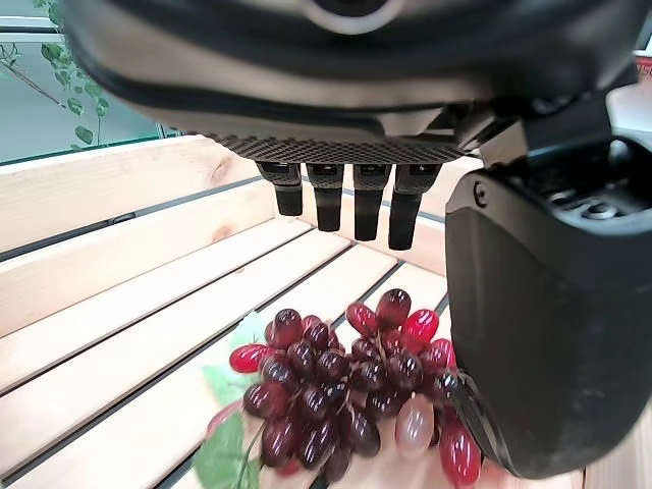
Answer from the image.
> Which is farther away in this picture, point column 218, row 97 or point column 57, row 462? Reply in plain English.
Measured from the camera, the farther of point column 218, row 97 and point column 57, row 462 is point column 57, row 462.
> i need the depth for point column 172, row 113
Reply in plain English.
Point column 172, row 113 is at a depth of 59 mm.
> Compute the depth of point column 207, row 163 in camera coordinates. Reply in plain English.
As far as I can tell, point column 207, row 163 is 341 mm from the camera.
